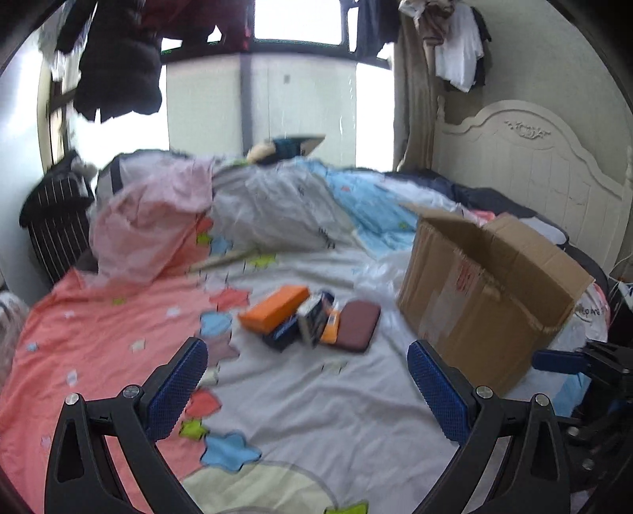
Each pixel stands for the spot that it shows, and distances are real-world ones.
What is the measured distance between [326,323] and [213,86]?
53.39 inches

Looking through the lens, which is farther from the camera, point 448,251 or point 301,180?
point 301,180

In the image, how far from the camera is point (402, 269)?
46.7 cm

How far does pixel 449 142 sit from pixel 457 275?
1.611m

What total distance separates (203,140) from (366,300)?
124.3 cm

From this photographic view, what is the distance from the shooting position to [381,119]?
1391mm

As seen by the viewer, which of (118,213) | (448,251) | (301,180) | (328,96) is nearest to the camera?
(448,251)

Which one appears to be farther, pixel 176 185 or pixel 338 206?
pixel 338 206

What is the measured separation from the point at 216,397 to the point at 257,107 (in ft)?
4.560

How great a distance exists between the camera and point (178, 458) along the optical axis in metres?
0.186

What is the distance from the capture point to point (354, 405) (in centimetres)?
25.6

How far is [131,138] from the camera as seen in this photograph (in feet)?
3.037

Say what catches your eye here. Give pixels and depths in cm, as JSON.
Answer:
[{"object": "maroon case", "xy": [358, 326], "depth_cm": 35.5}, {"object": "orange box", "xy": [274, 307], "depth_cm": 34.6}, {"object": "open cardboard box", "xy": [487, 293], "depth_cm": 19.7}, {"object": "small printed carton", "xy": [315, 316], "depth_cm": 32.8}, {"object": "dark blue box", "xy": [283, 335], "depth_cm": 32.9}]

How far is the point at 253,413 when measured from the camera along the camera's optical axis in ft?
0.815

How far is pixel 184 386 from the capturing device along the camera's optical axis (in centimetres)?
8.0

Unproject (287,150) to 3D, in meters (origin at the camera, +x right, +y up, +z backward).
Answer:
(-0.082, 0.486, -0.893)

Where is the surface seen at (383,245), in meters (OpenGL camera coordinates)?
(0.200, 0.066, -0.618)

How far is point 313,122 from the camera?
1.276 metres
